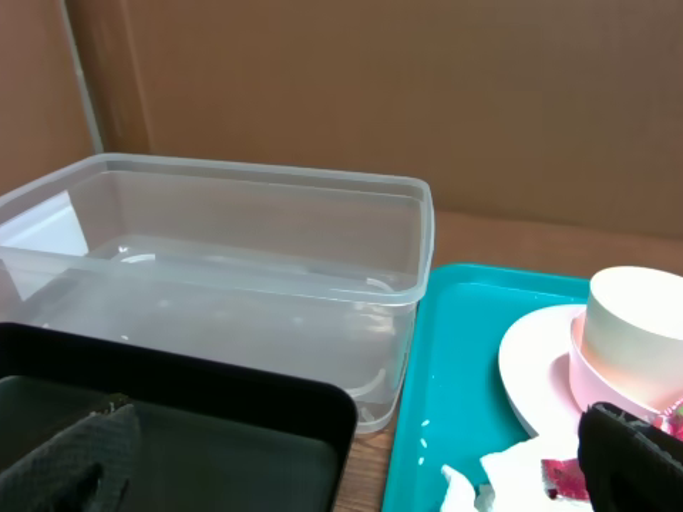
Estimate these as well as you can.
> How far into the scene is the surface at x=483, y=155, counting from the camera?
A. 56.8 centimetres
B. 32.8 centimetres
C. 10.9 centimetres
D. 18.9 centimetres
A
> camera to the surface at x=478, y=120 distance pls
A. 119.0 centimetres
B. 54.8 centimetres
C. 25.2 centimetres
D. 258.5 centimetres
B
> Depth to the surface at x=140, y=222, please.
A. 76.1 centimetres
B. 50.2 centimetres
B
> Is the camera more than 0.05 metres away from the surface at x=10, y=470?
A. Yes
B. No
A
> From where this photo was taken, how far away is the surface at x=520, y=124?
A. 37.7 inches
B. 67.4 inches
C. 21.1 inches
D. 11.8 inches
C
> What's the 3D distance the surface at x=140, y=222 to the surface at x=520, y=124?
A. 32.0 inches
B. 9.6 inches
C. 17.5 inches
C
